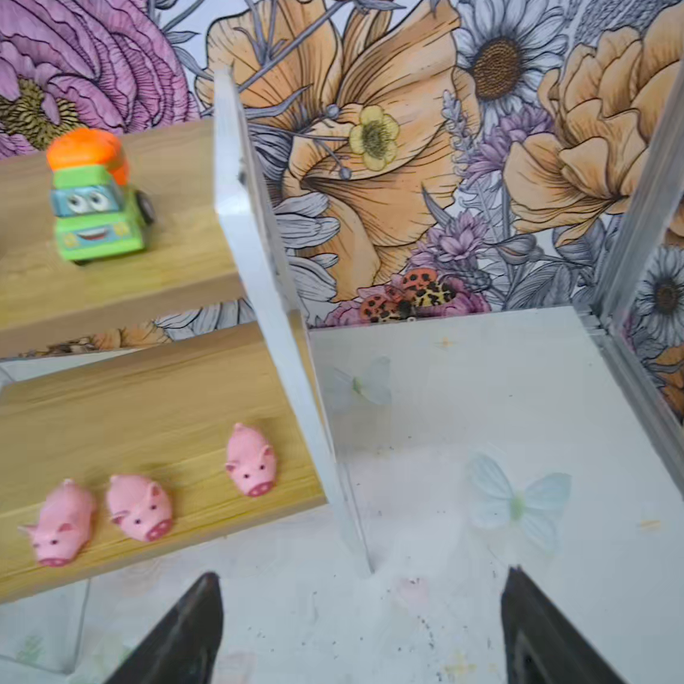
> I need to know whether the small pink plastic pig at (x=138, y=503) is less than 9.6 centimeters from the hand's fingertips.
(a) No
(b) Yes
a
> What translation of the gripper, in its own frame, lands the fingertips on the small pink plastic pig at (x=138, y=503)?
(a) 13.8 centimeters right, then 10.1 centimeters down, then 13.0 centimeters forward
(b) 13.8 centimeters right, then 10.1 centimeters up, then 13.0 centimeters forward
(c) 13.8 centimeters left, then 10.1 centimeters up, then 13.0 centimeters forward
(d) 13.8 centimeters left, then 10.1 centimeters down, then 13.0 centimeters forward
d
